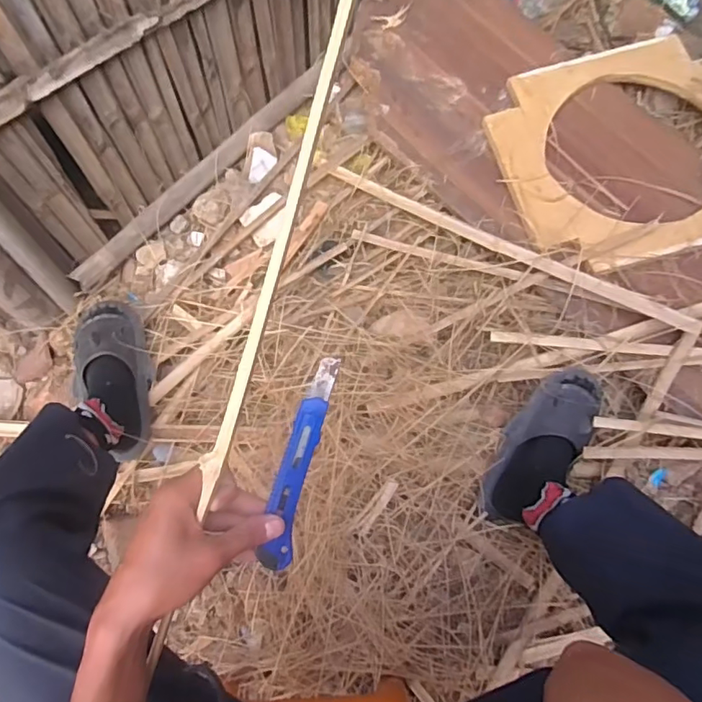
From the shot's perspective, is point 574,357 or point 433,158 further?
point 433,158

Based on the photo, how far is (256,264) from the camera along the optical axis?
1.05 meters

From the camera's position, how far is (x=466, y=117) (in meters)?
1.17

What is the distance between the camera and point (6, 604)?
385 millimetres

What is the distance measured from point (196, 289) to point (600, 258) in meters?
0.73

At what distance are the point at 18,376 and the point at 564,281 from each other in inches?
39.60

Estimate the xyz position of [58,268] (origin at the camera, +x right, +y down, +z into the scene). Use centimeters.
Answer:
(-53.7, -14.9, 94.6)

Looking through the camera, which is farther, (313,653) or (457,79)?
(457,79)

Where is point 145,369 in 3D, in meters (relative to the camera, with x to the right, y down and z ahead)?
(-0.369, 0.036, 0.919)

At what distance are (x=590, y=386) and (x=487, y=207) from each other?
1.300 ft

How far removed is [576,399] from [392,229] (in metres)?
0.46

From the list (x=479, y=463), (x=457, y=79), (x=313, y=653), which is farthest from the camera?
(x=457, y=79)

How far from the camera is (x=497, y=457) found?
3.016 ft

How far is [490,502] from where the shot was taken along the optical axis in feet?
2.94

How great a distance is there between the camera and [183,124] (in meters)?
1.03

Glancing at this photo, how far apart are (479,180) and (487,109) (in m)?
0.17

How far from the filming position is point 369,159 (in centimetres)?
116.2

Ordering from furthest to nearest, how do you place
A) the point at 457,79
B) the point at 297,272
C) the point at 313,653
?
the point at 457,79, the point at 297,272, the point at 313,653

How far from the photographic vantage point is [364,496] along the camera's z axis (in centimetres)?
89.1

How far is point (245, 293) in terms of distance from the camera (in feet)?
3.31

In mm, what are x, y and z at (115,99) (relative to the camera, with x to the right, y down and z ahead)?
(-395, -412, 904)

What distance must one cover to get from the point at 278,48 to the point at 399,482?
0.88m

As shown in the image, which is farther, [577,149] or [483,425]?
[577,149]
